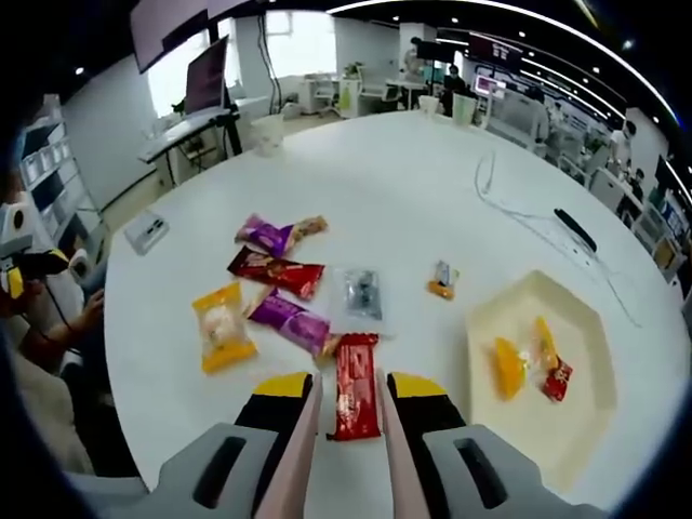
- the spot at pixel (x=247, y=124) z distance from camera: 1.65 metres
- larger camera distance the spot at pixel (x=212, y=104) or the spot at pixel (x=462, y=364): the spot at pixel (x=212, y=104)
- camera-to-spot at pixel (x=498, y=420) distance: 0.12 metres
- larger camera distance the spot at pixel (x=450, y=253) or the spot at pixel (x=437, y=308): the spot at pixel (x=450, y=253)
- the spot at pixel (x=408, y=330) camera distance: 0.18 metres
